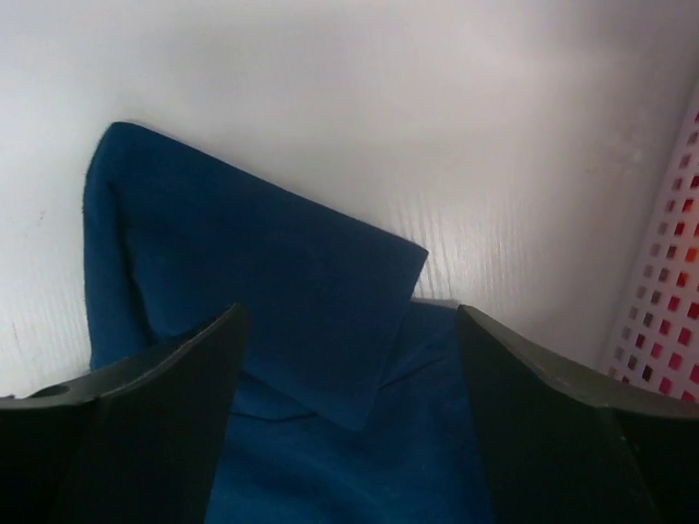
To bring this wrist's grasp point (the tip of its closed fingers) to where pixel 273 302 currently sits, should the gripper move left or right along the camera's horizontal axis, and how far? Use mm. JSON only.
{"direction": "left", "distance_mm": 36}

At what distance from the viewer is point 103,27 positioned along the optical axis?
0.188 metres

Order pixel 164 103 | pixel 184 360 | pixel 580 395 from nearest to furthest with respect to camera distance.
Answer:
pixel 580 395 → pixel 184 360 → pixel 164 103

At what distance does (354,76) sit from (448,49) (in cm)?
4.6

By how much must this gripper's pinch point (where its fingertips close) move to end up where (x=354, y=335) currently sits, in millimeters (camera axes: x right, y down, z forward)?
(3, 16, 61)

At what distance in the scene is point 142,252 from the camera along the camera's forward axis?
0.653ft

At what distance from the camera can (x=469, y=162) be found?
0.679 feet

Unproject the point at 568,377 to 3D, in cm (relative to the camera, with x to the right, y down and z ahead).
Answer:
(4.3, 2.2, 8.4)

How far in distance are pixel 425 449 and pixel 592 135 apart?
0.180 m

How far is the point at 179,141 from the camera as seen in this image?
19.6 cm

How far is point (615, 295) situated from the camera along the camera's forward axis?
0.732 feet

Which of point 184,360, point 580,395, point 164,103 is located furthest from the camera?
point 164,103

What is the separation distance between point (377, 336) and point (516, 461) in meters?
0.119

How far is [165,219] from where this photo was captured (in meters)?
0.198

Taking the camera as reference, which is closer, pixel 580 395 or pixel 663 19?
pixel 580 395

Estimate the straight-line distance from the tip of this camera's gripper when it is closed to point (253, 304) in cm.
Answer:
7.4

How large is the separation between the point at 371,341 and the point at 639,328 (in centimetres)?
12.5

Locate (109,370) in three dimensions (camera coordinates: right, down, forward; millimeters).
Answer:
(-50, 21, 88)

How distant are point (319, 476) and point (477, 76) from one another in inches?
8.42

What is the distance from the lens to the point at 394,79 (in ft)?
0.652

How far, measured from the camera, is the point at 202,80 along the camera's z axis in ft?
0.634

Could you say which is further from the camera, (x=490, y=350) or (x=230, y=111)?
(x=230, y=111)

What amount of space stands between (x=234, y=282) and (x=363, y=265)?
63 millimetres

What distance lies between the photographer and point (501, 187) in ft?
0.689

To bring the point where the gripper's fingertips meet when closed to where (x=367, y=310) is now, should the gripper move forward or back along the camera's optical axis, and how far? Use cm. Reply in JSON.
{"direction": "forward", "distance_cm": 6.0}

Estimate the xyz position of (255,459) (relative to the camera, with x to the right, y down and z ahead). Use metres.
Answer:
(-0.049, 0.099, 0.219)

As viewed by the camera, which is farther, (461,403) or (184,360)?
(461,403)
